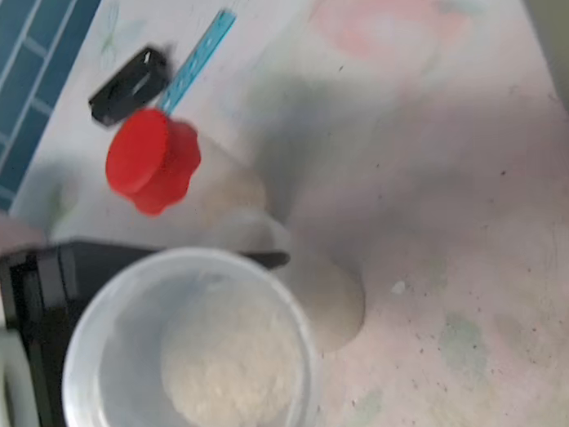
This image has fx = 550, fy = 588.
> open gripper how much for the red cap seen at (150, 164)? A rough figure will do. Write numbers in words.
sixty-six millimetres
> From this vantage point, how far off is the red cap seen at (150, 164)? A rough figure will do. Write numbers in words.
three hundred eighty-nine millimetres
